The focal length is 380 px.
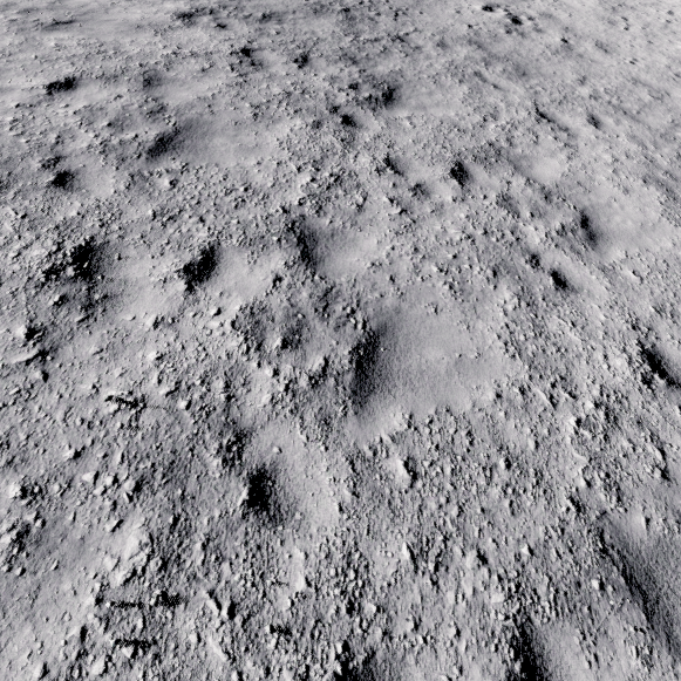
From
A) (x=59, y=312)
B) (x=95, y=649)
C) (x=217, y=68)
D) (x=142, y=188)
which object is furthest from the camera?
(x=217, y=68)

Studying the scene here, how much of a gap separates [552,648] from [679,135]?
9581 mm

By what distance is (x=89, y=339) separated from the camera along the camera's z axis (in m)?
3.14

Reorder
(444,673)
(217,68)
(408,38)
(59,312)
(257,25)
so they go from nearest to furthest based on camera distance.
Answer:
1. (444,673)
2. (59,312)
3. (217,68)
4. (257,25)
5. (408,38)

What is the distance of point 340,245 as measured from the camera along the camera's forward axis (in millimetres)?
4290

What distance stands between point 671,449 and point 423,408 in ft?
7.44

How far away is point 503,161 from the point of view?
610cm

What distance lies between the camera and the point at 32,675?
6.49ft

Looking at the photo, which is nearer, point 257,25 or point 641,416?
point 641,416

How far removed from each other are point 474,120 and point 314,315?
564 cm

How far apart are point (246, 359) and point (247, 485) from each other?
106 cm

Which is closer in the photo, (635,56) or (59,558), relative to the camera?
(59,558)

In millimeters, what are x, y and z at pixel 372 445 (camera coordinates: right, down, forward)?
(251, 837, 2960)

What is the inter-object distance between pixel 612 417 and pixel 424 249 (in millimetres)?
2572

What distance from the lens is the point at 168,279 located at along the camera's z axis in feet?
11.9

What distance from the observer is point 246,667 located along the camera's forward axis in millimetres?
2110

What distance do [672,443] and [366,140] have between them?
17.6 feet

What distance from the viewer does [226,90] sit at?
6055mm

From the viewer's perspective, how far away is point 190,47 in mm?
6800

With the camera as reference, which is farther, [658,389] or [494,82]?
[494,82]

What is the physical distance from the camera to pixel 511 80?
8321mm

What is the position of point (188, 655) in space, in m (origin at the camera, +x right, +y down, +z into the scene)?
(-0.86, 1.79, 2.11)

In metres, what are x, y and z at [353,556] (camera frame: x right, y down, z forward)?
(0.09, 1.45, 2.50)
